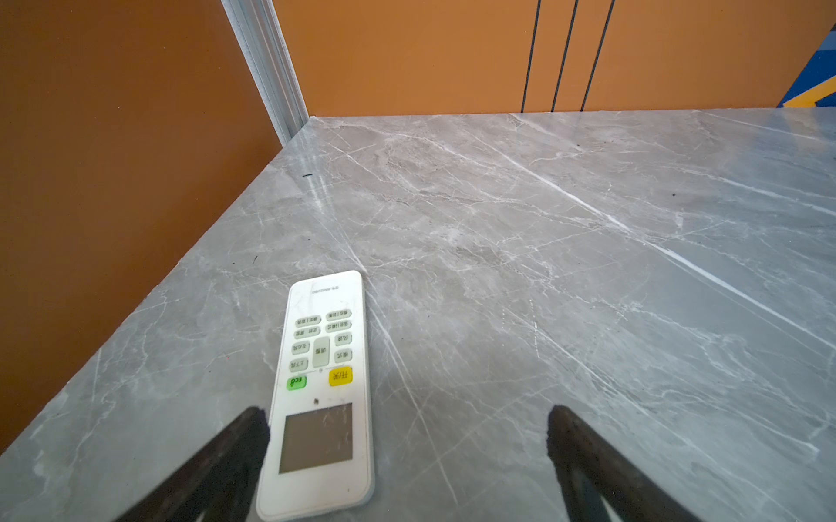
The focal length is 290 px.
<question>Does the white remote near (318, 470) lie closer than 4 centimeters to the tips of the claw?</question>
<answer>No.</answer>
